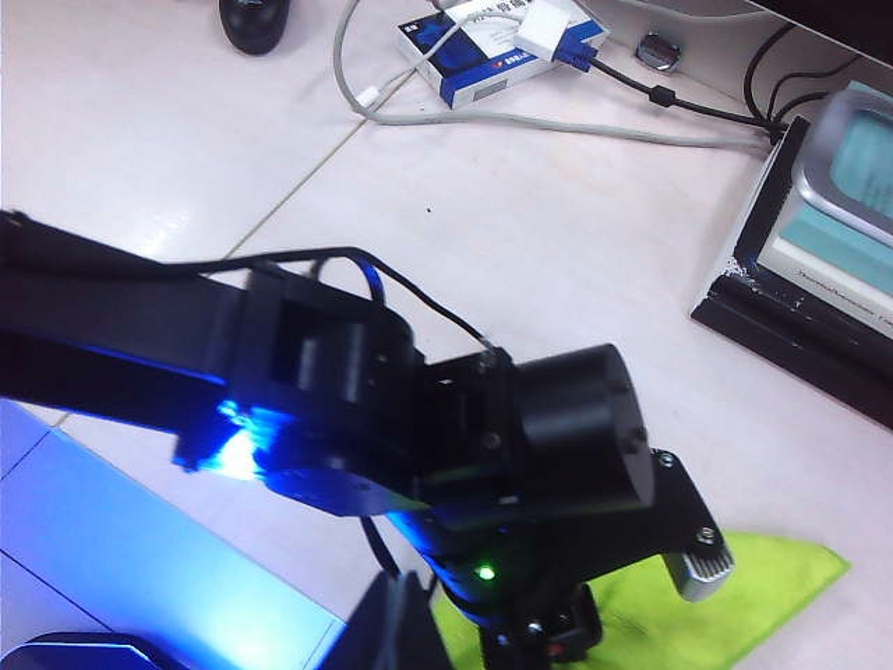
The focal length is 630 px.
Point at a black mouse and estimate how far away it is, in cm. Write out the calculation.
Location: (253, 35)
Edges: (223, 27), (283, 27)
Span in pixels = 283 - 223 = 60 px
Actual span ≈ 5.2 cm
Depth = focal length · actual span / span in pixels = 630 · 5.2 / 60 = 54.6 cm
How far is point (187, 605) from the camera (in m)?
1.020
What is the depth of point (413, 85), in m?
0.592
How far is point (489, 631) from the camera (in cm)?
29.8
